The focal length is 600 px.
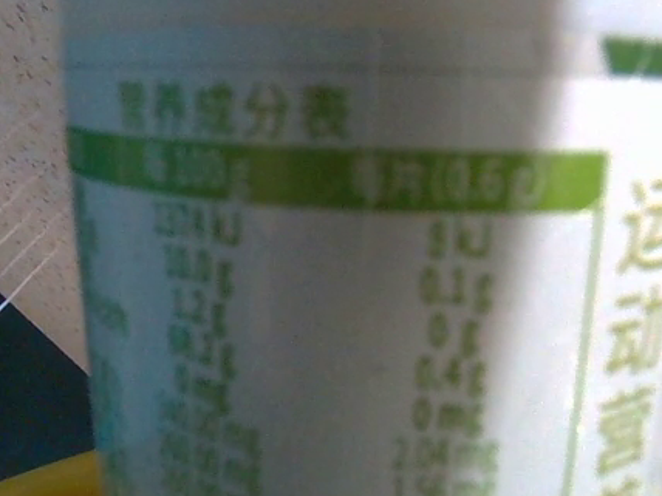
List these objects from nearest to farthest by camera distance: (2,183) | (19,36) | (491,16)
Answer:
(491,16) < (19,36) < (2,183)

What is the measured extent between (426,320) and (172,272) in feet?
0.064

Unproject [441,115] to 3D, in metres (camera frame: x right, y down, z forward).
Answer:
(0.007, -0.009, 0.040)

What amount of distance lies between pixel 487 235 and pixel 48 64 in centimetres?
18.2

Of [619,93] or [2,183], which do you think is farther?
[2,183]

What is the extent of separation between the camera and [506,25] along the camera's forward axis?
0.127 ft

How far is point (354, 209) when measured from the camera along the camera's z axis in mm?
42

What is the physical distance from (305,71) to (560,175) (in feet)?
0.062

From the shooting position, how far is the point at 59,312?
0.418m

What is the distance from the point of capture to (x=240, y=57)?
41 mm

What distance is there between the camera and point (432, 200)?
1.62 inches

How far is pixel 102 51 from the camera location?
0.046m

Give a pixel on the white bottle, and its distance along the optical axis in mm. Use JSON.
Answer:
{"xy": [334, 251], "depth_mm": 42}

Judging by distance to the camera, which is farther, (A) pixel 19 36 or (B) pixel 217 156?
(A) pixel 19 36

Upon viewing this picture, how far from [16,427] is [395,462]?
0.527m

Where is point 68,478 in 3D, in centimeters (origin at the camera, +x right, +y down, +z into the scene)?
(-3.1, 2.7, 7.3)

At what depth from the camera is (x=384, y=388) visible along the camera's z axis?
0.044 m

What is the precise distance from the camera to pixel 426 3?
39 mm
